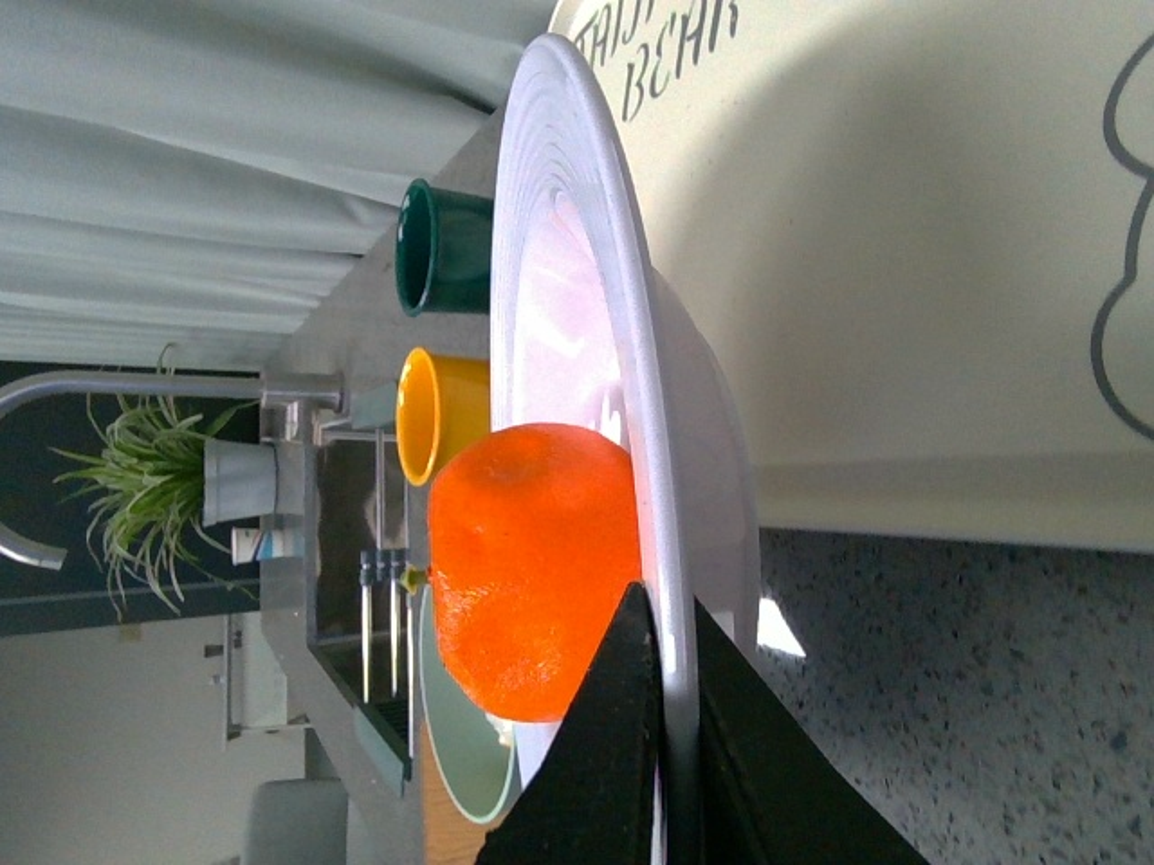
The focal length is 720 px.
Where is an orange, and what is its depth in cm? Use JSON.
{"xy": [534, 550], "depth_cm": 14.2}
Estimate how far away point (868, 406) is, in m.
0.21
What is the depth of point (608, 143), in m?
0.09
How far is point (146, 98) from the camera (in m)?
0.44
